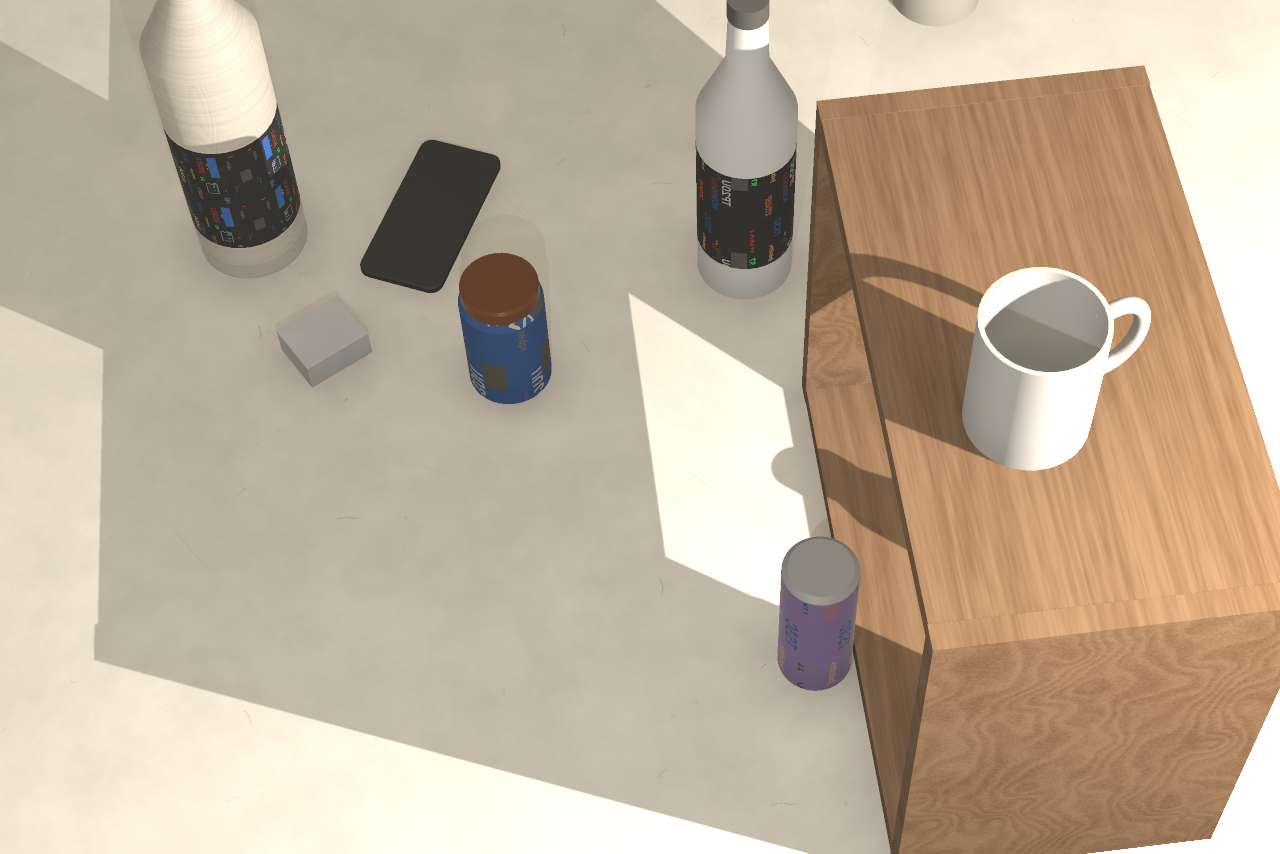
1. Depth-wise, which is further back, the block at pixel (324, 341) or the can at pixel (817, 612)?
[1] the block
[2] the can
[1]
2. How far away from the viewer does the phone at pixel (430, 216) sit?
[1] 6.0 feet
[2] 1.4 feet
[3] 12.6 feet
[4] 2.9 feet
[1]
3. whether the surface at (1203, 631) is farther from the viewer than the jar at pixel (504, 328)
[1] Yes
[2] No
[2]
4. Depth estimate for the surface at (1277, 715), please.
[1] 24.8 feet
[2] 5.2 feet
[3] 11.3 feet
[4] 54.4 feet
[2]
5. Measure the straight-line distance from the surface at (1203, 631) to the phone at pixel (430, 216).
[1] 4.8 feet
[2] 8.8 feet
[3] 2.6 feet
[3]
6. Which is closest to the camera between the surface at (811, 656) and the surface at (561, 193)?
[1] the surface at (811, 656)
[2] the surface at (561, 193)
[1]
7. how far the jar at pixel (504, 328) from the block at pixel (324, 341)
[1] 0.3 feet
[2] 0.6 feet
[2]
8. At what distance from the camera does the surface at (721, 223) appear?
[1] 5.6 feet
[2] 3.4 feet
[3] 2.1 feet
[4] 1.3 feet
[1]
